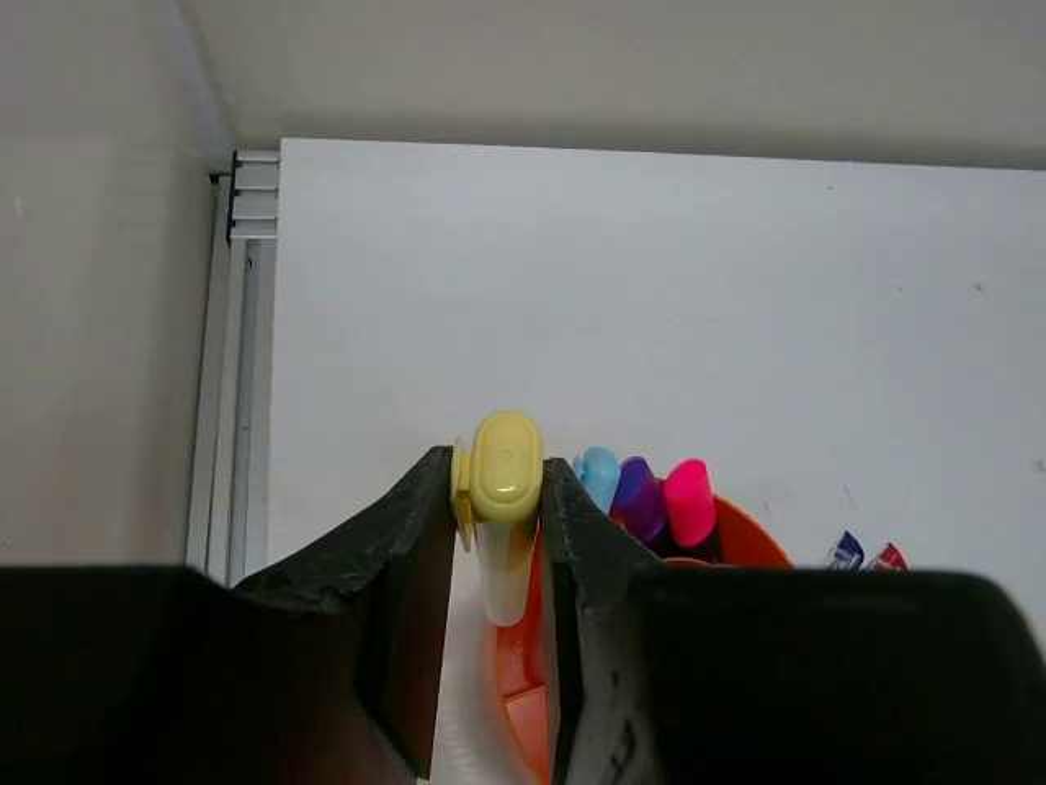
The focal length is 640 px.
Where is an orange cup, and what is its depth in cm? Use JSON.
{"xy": [523, 671], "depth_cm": 30.4}
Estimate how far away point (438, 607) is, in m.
0.12
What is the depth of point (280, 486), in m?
0.36
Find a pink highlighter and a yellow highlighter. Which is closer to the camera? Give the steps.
Pink highlighter: pixel (687, 502), depth ~ 28.2 cm
Yellow highlighter: pixel (504, 493), depth ~ 12.4 cm
Comparison: 12.4 < 28.2
Answer: yellow highlighter
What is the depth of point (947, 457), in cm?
45.7
